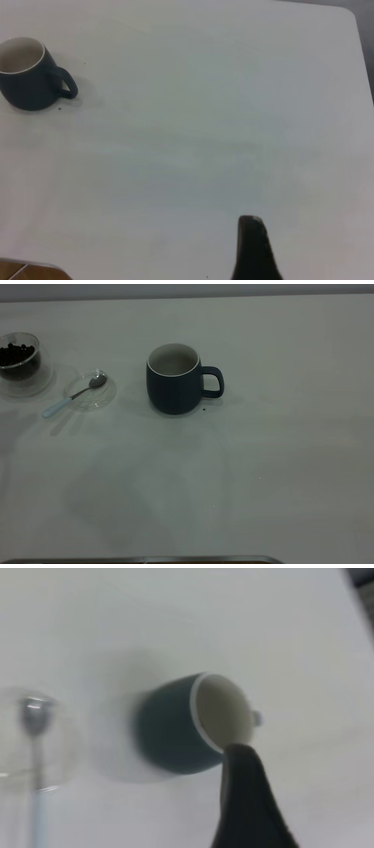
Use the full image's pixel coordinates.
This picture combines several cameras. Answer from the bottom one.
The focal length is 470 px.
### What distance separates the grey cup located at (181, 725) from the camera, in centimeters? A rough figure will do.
about 41 centimeters

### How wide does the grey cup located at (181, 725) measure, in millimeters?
about 120 millimeters

